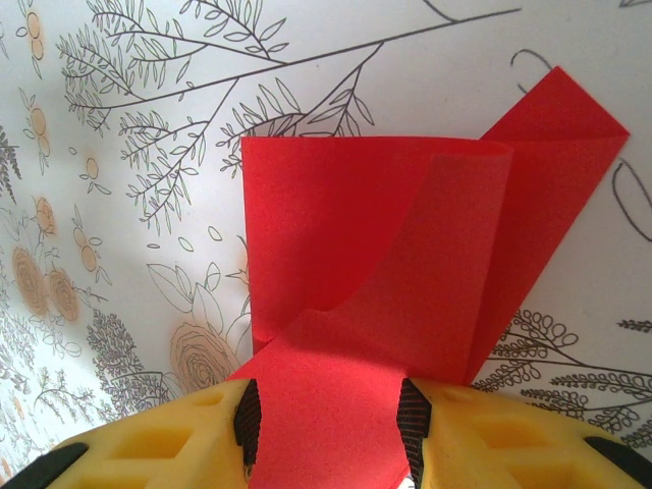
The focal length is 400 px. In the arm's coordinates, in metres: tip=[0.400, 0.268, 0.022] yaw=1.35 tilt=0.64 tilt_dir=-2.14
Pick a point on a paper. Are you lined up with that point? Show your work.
Paper: at (377, 204)
Where the gripper would land if it went straight down: (349, 381)
Error right in the picture ≈ 0.008 m
Error up in the picture ≈ 0.045 m
Picture right, in the arm's axes = (cos(yaw), sin(yaw)) = (cos(1.35), sin(1.35)) = (0.219, 0.976)
Picture up, in the arm's axes = (-sin(yaw), cos(yaw)) = (-0.976, 0.219)
Move = error right × picture right + error up × picture up = 0.008 × (0.219, 0.976) + 0.045 × (-0.976, 0.219) = (-0.042, 0.018) m
Goal = tip + move = (0.400, 0.268) + (-0.042, 0.018) = (0.358, 0.286) m
Distance to move = √((-0.042)² + 0.018²) = 0.046 m
Lined up (within 0.02 m)? 0.046 ≥ 0.02, so no
